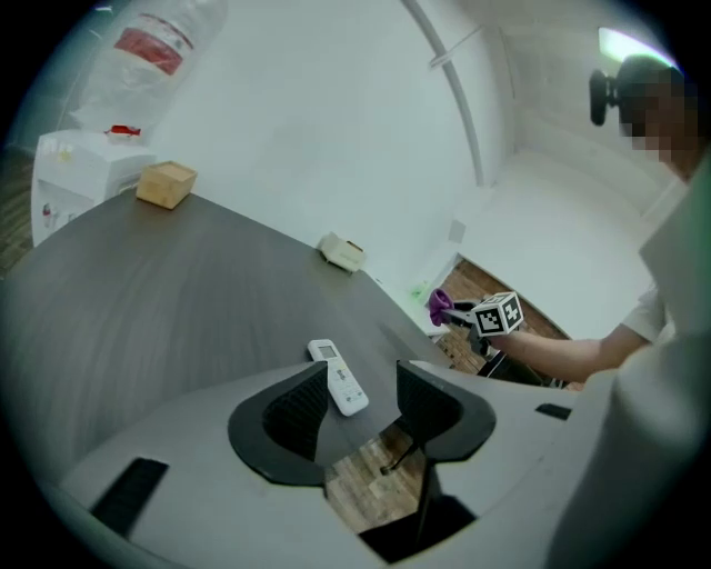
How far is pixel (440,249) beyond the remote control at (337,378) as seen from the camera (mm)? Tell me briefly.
1380 mm farther.
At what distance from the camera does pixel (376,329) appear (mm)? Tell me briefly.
Roughly 506 mm from the viewpoint.
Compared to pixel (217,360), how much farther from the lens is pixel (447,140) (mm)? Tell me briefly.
About 690 mm further away.
